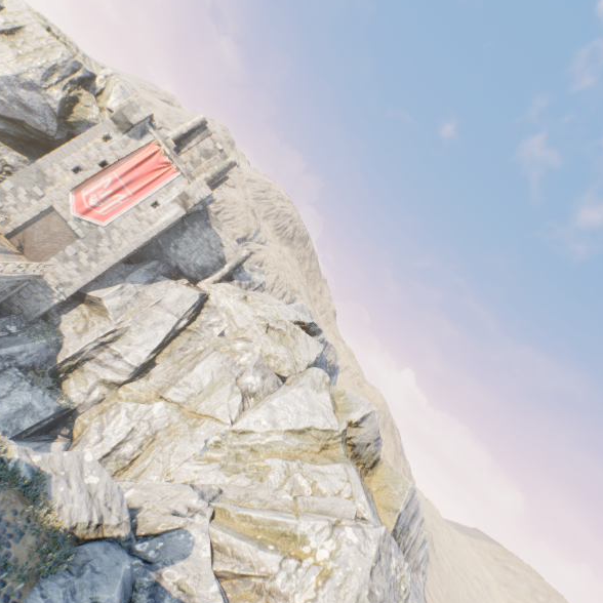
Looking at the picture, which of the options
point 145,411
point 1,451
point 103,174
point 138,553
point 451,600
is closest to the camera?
point 1,451

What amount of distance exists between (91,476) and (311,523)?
9194mm

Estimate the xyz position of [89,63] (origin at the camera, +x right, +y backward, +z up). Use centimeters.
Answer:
(-1926, -2996, 2162)

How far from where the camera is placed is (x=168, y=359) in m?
27.2

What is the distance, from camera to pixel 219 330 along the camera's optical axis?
3000 cm

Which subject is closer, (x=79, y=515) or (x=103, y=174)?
(x=79, y=515)

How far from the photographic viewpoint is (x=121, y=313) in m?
27.4

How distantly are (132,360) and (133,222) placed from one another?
11498 mm

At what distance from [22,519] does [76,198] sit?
23.7m

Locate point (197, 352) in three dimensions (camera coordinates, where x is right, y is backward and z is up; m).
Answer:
(-8.84, -27.75, -4.31)

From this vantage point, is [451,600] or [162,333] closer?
[162,333]

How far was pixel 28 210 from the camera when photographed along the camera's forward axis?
25.1 m

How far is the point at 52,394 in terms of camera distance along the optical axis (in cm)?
2214

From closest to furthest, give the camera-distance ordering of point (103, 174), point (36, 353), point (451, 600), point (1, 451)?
point (1, 451) < point (36, 353) < point (103, 174) < point (451, 600)

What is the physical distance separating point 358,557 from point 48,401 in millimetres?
21160

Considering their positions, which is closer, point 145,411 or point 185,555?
point 185,555

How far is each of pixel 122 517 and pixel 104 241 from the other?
21.7m

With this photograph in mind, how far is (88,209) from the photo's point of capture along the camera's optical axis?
2627 centimetres

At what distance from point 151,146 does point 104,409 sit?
69.1ft

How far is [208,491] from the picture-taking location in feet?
54.5

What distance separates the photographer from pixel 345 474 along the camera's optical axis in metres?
20.6

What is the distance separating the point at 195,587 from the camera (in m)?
11.1

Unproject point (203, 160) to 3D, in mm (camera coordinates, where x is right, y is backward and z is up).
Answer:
(-10163, -34024, 14551)
